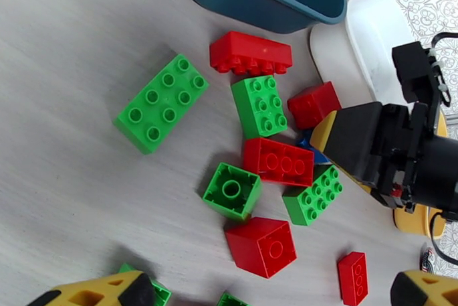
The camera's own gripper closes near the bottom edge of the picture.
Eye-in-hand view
how much further forward from the gripper tips to the green lego at (163, 102)
Answer in a sentence. That'd be 4.4 inches.
sideways and vertical correction to aim the gripper at the green lego at (163, 102)? Answer in a sentence. It needs 2.6 inches left and 1.5 inches up.
What is the remaining forward travel for the fingers to reach the red lego at (261, 246)? Tell me briefly. Around 3.4 inches forward.
To get my fingers lined up with the red lego at (261, 246), which way and how far do I move sideways? Tell me briefly. 0.1 inches left.
